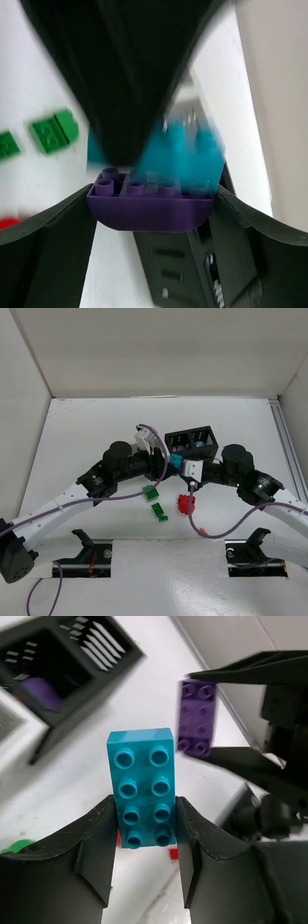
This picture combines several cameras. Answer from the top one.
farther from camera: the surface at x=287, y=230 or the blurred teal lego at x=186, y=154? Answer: Looks like the blurred teal lego at x=186, y=154.
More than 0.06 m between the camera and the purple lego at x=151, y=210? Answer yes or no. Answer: Yes.
